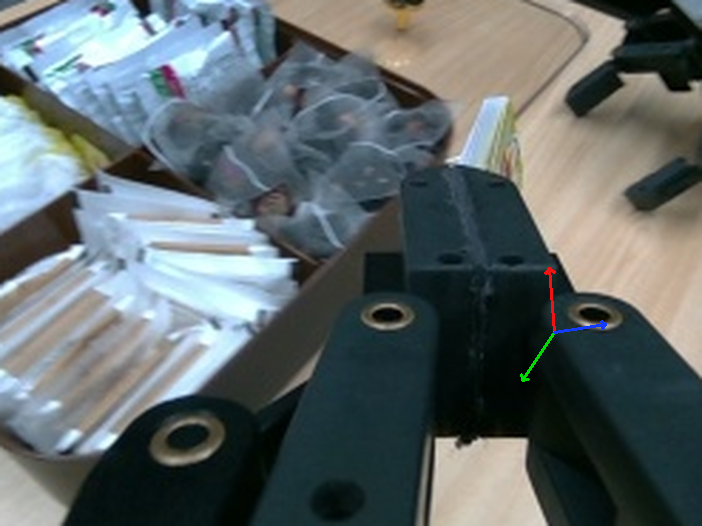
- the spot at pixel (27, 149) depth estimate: 0.336 meters.
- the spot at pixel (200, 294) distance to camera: 0.263 meters.
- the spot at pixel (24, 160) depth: 0.331 meters.
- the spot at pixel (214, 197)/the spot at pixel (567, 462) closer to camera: The spot at pixel (567, 462).
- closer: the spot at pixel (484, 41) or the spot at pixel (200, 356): The spot at pixel (200, 356).
